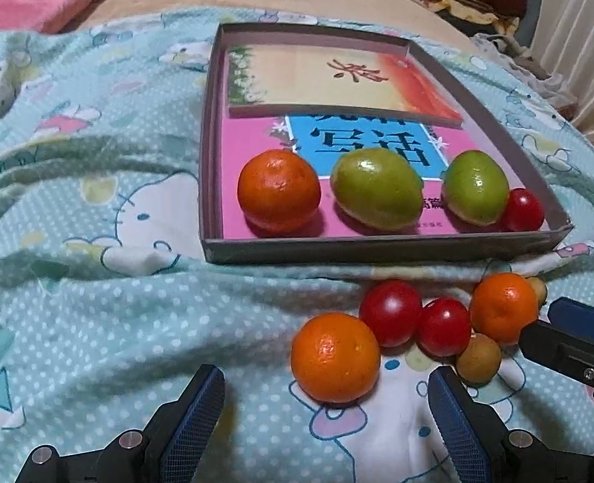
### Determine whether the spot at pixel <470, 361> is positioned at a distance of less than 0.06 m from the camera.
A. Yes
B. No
B

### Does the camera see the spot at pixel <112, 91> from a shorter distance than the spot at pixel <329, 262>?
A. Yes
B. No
B

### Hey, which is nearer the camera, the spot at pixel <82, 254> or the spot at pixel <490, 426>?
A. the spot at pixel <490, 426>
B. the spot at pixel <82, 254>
A

